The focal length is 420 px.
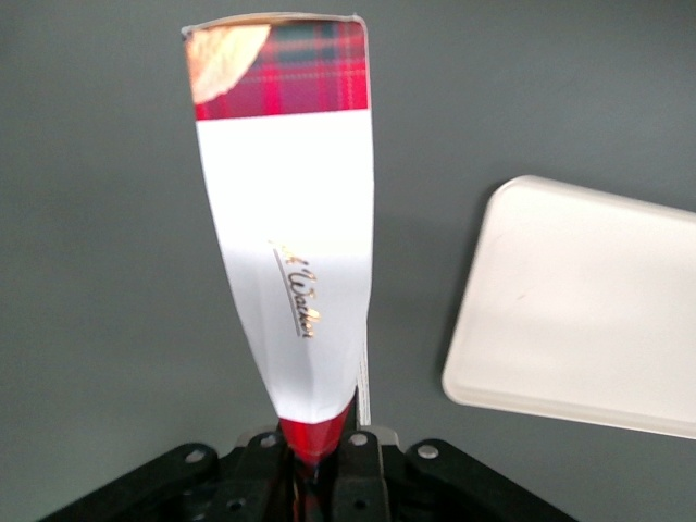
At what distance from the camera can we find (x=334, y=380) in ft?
0.359

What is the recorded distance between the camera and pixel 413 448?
0.111m

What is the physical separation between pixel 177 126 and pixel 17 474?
1.398 ft

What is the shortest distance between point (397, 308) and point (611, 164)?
0.254m

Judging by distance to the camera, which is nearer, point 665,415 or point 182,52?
point 182,52

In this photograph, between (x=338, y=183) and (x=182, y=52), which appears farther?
(x=182, y=52)

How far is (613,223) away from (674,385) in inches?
8.55

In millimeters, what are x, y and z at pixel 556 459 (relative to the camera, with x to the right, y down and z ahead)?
(245, 231, 501)

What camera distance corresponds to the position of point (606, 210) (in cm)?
42.2

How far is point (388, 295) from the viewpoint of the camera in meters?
0.436

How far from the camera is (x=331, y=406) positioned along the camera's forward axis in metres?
0.110

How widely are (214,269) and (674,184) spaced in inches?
18.51

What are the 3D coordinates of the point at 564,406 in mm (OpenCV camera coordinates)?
(246, 160, 482)

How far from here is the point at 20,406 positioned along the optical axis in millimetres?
447

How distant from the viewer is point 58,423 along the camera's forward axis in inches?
17.91

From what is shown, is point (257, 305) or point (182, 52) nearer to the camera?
point (257, 305)

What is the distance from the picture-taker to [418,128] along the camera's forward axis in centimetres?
39.2

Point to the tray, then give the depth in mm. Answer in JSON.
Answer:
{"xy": [575, 315], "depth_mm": 454}

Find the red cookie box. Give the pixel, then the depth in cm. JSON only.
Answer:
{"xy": [288, 228], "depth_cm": 9.8}
